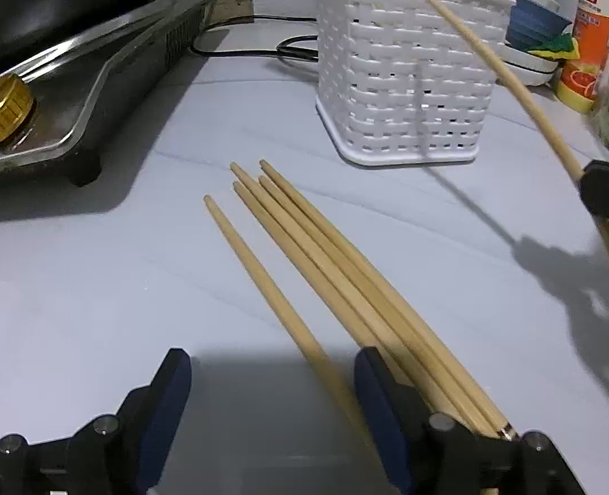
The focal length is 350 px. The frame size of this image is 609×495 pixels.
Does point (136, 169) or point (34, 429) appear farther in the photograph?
point (136, 169)

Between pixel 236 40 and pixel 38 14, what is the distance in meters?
0.293

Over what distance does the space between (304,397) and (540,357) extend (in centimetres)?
10.9

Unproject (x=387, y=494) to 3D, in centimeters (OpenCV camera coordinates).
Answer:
(3.1, 8.4, 9.5)

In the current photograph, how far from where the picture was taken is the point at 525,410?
0.365 ft

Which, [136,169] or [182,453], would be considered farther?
[136,169]

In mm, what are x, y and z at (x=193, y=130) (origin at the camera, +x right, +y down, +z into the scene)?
(-81, -88, 239)

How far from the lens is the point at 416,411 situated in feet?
0.269

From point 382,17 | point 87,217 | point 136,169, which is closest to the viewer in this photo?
point 382,17

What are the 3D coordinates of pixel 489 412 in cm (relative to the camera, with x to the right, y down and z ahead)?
(7.3, 6.1, 10.8)

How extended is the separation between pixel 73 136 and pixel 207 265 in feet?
0.302

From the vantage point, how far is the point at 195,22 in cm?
34.4

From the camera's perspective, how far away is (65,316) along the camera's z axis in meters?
0.138

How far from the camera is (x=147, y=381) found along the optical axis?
0.396 ft

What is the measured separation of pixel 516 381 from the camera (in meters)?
0.120

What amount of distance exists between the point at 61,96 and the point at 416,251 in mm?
203

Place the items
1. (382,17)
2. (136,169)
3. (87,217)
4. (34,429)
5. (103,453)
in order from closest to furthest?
(103,453) → (34,429) → (382,17) → (87,217) → (136,169)

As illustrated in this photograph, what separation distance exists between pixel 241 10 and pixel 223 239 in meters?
0.488

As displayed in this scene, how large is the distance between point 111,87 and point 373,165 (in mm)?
165

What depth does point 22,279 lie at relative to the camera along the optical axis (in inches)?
6.01

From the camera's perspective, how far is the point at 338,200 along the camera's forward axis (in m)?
0.186

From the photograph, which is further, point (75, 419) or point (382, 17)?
point (382, 17)

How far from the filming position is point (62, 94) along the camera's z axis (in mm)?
141
